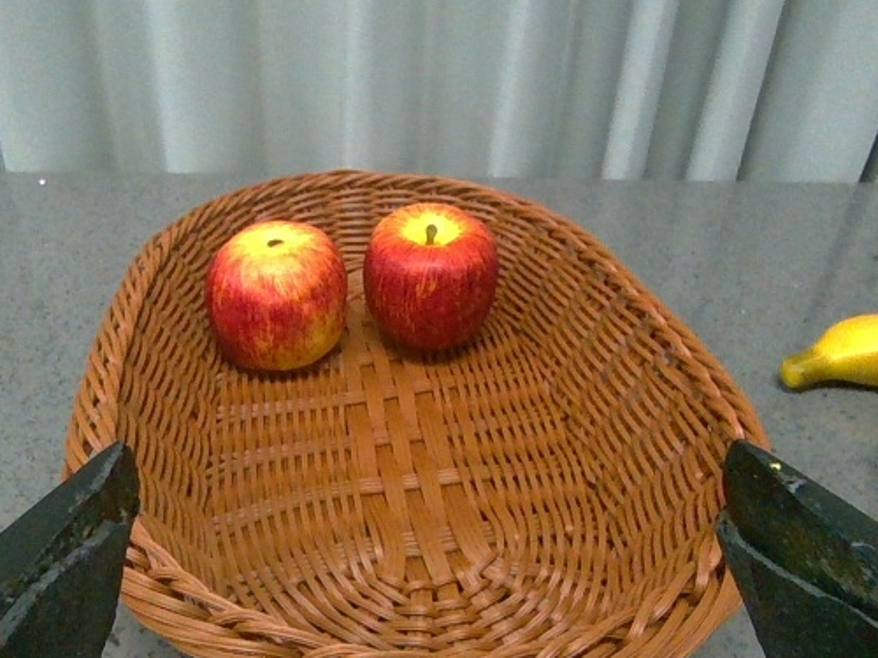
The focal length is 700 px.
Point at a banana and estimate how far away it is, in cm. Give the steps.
Pixel: (870, 350)
Edges: (849, 318), (849, 381)
Size in pixels = 381 - 318 = 63 px
Real size ≈ 3.4 cm
Distance = focal length · real size / size in pixels = 700 · 3.4 / 63 = 37.8 cm
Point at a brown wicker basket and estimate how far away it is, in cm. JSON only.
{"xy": [385, 529], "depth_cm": 26.6}
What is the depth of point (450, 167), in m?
0.678
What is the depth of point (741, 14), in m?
0.584
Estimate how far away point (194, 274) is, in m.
0.368
